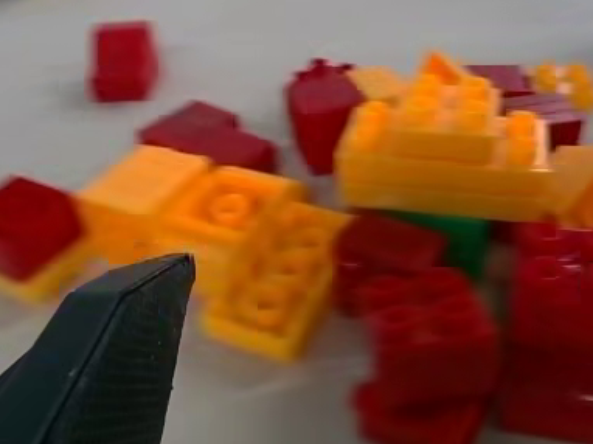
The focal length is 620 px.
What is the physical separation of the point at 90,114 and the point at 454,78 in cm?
20.8

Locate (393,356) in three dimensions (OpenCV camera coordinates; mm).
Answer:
(25, 34, 154)

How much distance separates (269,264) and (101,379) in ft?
0.468

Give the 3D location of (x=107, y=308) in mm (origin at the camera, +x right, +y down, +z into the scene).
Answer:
(-22, 10, 75)

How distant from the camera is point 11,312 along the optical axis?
240mm

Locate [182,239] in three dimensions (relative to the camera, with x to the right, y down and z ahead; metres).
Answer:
(-0.038, 0.006, 0.211)

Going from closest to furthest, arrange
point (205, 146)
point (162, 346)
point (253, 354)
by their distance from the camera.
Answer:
point (162, 346) → point (253, 354) → point (205, 146)

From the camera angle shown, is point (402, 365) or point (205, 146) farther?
point (205, 146)

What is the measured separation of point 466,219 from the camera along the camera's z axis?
196mm

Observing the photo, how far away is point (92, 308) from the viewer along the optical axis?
0.247ft

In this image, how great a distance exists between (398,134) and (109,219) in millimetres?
105

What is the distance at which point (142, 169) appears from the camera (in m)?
0.229

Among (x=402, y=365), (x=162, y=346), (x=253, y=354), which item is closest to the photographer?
(x=162, y=346)

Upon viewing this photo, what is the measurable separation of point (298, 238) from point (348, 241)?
0.029 metres

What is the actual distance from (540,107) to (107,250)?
190 millimetres

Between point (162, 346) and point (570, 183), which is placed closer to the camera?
point (162, 346)

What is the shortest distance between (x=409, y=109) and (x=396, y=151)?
0.047 feet

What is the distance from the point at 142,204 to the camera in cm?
21.3

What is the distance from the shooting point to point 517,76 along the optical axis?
0.286 metres

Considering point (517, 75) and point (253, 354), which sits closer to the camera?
point (253, 354)

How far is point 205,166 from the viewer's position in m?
0.230

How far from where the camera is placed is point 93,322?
0.072 meters

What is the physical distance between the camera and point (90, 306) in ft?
0.248
